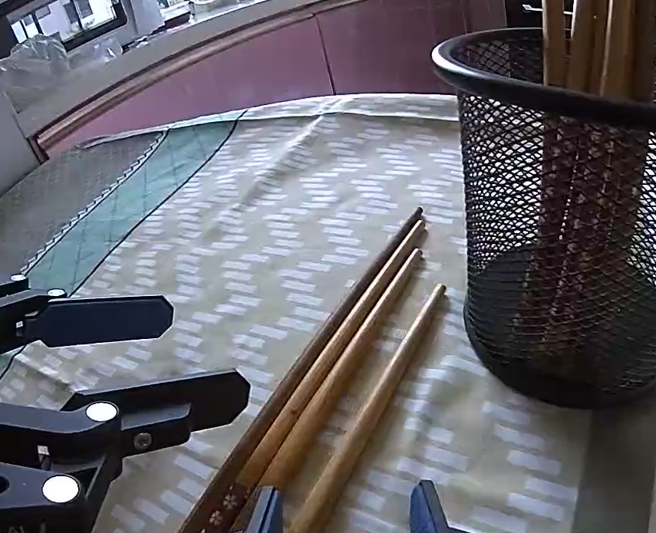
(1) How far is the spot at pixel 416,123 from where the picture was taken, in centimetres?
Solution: about 30.3 centimetres
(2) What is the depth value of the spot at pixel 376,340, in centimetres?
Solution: about 16.6 centimetres
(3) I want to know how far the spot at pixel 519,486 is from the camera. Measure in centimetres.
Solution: about 11.1 centimetres
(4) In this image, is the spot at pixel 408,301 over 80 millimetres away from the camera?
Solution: yep
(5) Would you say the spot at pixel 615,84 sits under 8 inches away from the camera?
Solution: yep
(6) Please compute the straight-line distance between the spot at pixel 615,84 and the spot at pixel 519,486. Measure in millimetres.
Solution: about 121 millimetres
